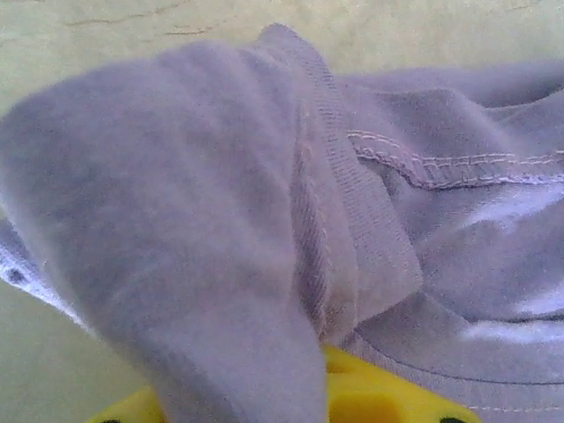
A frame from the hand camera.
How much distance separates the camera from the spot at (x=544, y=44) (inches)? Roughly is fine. approximately 7 inches
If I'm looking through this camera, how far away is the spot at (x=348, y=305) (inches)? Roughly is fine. approximately 3 inches
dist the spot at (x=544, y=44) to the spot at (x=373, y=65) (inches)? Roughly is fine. approximately 4 inches
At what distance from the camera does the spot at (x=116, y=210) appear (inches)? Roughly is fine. approximately 2 inches
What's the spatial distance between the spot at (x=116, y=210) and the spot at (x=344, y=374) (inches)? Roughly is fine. approximately 2 inches
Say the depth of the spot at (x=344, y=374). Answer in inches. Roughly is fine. approximately 3 inches
